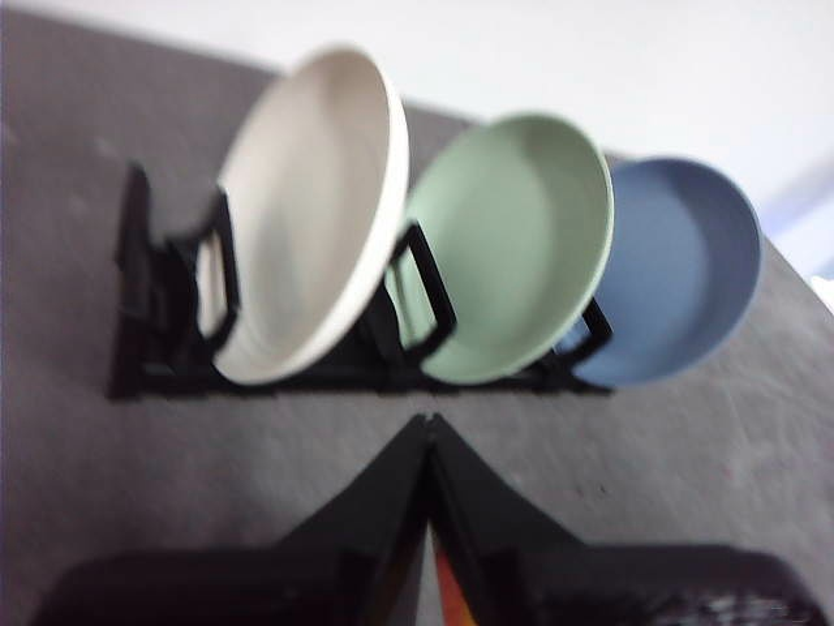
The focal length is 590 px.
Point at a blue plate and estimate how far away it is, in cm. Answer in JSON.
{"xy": [675, 290], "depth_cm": 49.0}
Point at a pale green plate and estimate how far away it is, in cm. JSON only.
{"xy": [514, 202], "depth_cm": 42.8}
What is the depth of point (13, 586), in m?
0.26
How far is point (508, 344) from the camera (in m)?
0.39
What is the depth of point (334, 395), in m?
0.40
